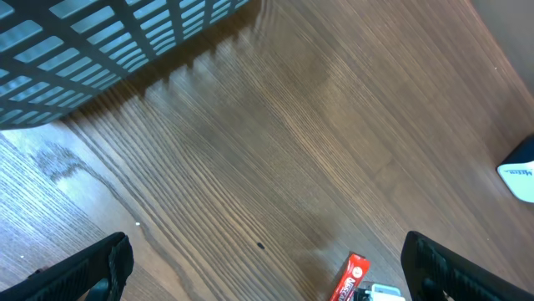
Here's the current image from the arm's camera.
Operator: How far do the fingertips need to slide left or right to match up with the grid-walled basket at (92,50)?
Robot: Left 13.1 centimetres.
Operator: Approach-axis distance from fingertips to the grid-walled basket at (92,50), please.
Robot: Roughly 14.3 centimetres.
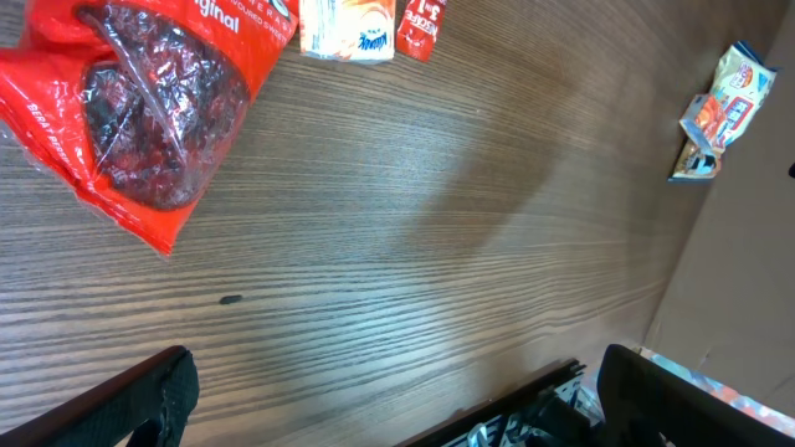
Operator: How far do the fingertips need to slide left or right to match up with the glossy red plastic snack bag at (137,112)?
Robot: Left 9.5 centimetres.
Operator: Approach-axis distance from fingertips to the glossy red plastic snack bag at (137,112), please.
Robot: Roughly 7.9 centimetres.
